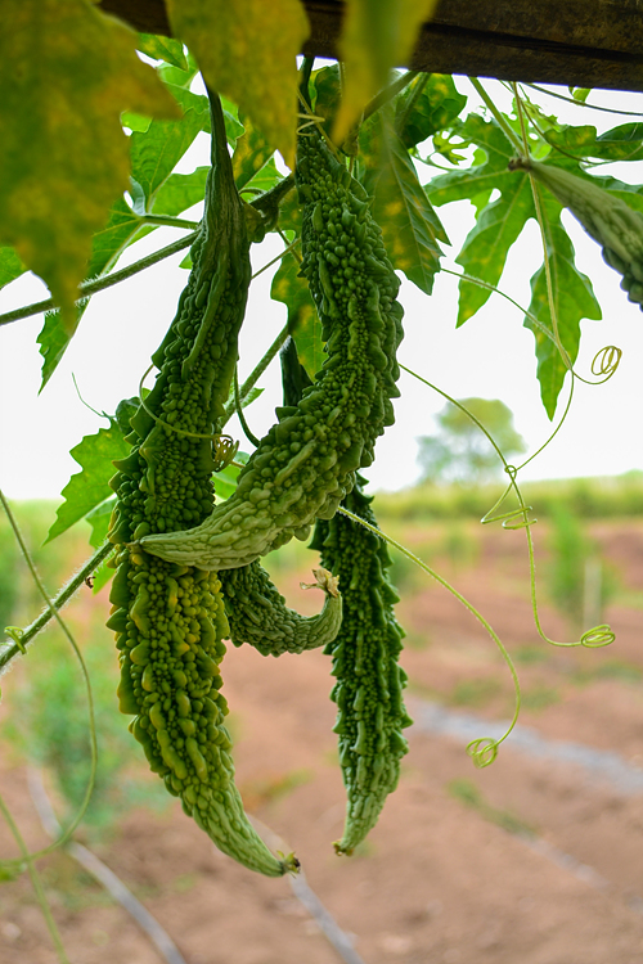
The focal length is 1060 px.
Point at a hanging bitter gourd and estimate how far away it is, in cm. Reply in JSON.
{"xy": [179, 500], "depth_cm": 31.5}
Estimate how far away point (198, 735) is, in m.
0.32
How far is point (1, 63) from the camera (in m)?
0.23
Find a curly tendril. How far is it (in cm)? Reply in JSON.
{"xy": [524, 510], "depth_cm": 39.2}
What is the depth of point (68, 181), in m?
0.23
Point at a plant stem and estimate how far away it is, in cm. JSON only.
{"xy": [255, 374], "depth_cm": 40.7}
